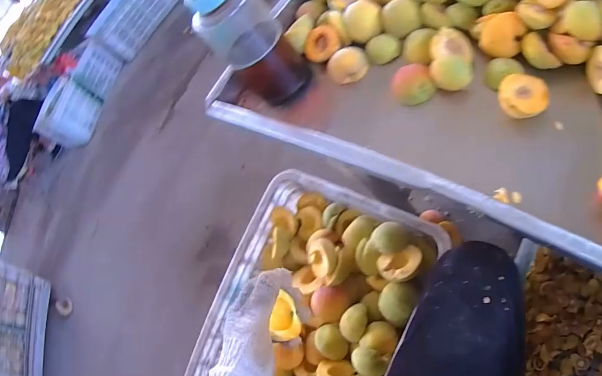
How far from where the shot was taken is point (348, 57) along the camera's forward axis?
1.875 feet

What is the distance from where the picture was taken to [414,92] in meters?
0.504

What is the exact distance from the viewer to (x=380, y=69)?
1.934ft

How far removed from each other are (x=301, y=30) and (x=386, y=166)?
33.0cm

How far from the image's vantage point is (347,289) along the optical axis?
613 mm

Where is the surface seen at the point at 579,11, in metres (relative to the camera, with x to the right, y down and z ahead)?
(0.334, -0.243, 0.366)

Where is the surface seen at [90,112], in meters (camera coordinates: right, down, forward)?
(-1.209, -0.434, 1.934)

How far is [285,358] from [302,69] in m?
0.482

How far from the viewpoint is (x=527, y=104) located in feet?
1.323

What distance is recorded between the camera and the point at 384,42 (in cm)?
57.0

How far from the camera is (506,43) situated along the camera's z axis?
0.444m

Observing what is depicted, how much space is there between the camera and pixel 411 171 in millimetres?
420

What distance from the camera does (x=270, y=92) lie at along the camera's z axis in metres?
0.618

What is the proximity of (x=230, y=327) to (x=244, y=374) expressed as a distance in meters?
0.054

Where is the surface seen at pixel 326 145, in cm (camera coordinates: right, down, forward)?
(3.1, -5.4, 48.7)
